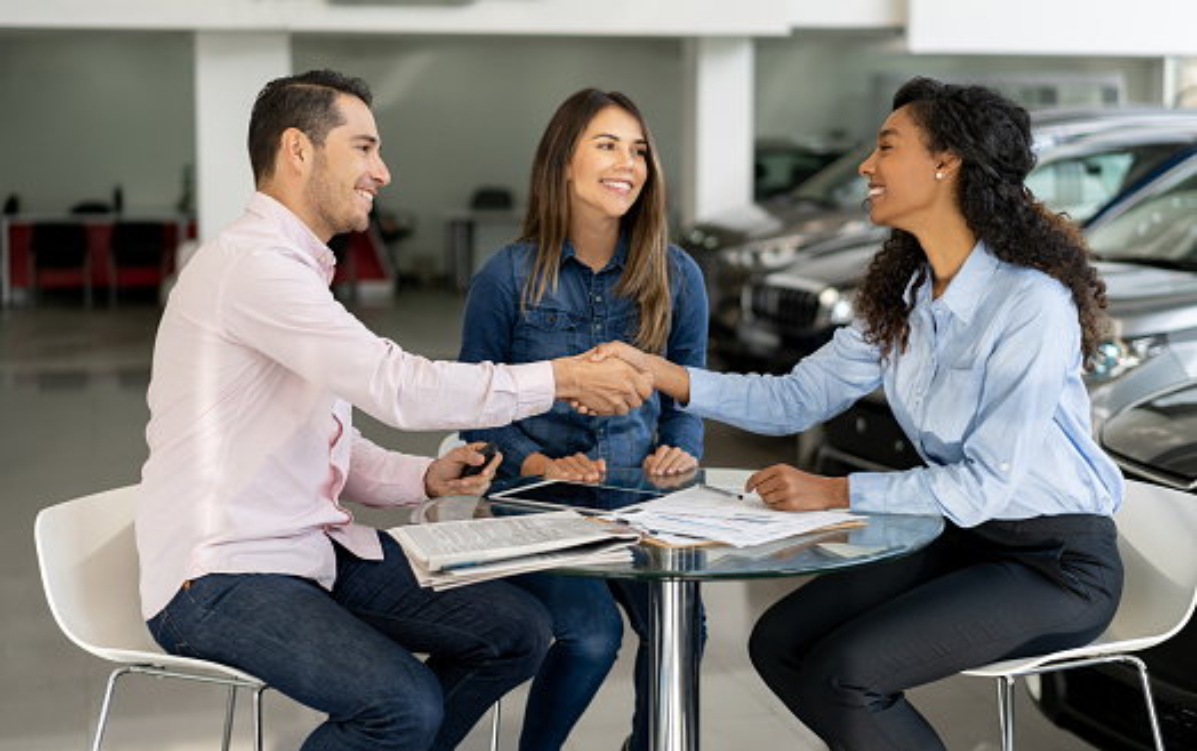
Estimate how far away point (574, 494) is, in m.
2.63
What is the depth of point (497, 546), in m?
2.17
